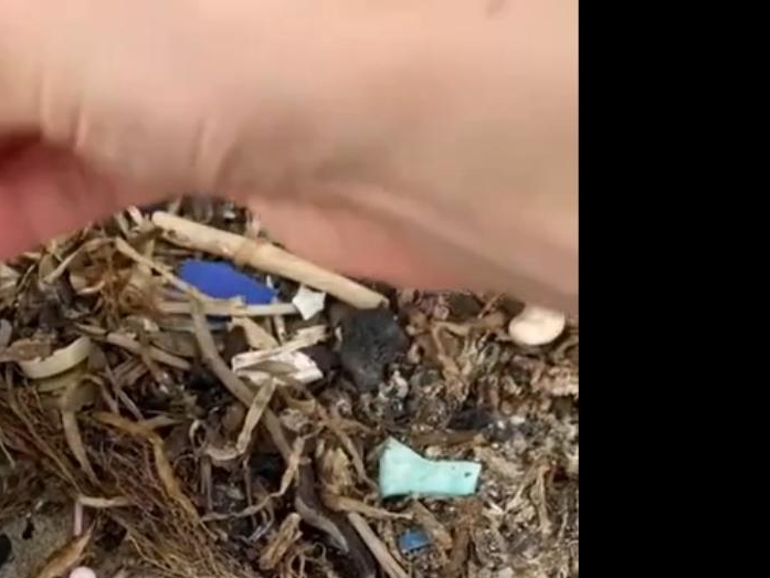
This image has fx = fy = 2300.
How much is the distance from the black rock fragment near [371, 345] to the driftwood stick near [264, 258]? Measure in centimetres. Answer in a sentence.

The distance separating the black rock fragment near [371, 345] and the driftwood stick near [264, 258] is roughly 4.6cm.

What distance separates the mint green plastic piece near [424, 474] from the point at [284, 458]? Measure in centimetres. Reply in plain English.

Straight-line distance, the mint green plastic piece near [424, 474] to the point at [284, 458]: 4.5cm.

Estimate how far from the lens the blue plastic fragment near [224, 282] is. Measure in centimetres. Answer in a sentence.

From the viewpoint of this photo, the blue plastic fragment near [224, 282] is 75.8cm away.

